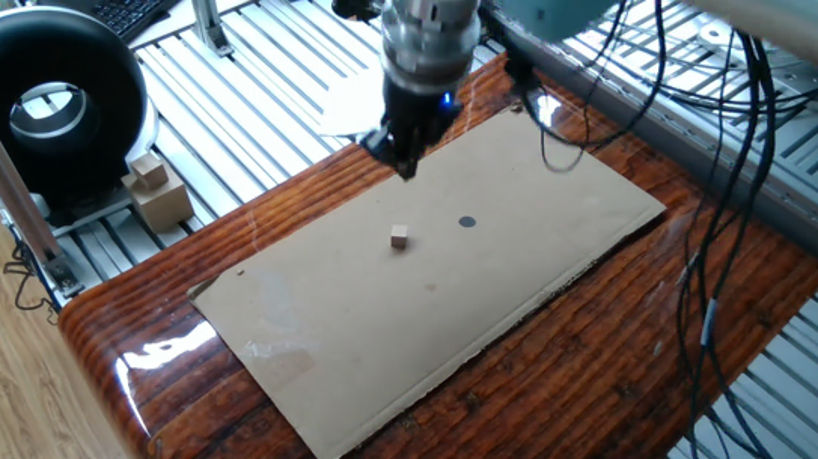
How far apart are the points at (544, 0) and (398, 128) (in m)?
0.281
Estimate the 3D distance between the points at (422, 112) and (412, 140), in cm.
5.8
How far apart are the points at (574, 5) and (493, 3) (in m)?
0.057
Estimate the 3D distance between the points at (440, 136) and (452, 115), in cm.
2.8
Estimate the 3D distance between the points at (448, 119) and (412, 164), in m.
0.063
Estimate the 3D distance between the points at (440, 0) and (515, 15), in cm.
12.5
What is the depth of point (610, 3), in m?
0.462
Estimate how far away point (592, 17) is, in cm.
46.4
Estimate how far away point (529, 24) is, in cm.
44.7
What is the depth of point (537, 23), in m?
0.444
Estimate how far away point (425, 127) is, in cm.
72.6
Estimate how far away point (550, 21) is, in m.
0.444
